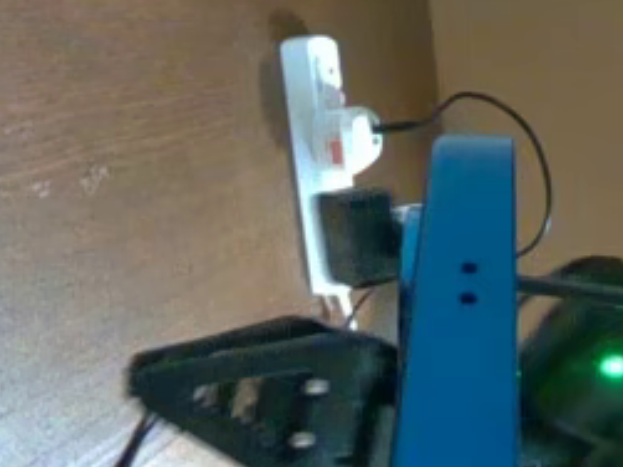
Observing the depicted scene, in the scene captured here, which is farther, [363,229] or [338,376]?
[363,229]

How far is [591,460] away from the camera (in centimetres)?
34.7

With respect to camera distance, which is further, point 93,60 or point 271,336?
point 93,60

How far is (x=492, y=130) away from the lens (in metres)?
0.957

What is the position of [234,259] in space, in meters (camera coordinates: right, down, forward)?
(-0.049, 0.018, 0.570)

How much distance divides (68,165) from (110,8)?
9.4cm

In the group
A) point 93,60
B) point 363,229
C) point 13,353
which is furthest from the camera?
point 93,60

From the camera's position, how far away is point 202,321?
1.745ft

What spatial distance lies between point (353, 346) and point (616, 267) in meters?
0.125

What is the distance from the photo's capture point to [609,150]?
0.901 metres

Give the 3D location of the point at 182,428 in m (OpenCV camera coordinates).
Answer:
(-0.046, 0.073, 0.318)

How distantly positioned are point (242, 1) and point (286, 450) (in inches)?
14.39

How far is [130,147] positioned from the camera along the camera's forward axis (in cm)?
47.6

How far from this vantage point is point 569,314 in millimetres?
327

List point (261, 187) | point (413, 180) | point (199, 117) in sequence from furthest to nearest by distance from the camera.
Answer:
point (413, 180), point (261, 187), point (199, 117)

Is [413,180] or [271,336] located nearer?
[271,336]

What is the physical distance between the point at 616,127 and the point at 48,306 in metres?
0.690

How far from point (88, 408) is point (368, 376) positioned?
0.185 meters

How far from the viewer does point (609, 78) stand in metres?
0.883

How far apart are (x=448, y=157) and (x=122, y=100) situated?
0.375m

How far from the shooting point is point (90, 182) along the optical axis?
17.60 inches

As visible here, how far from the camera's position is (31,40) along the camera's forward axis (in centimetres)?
41.4

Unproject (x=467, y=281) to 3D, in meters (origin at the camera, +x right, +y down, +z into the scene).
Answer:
(0.020, 0.006, 0.099)
